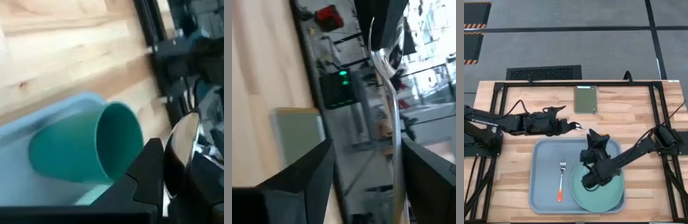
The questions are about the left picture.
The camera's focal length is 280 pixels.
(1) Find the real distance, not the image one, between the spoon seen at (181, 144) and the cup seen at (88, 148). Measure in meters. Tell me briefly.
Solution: The distance is about 0.164 m.
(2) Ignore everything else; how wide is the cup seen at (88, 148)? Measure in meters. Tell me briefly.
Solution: Around 0.071 m, I'd say.
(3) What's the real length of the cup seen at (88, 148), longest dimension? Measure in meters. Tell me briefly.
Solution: About 0.120 m, I think.
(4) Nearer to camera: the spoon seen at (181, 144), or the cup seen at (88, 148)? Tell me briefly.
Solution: The spoon is closer to the camera.
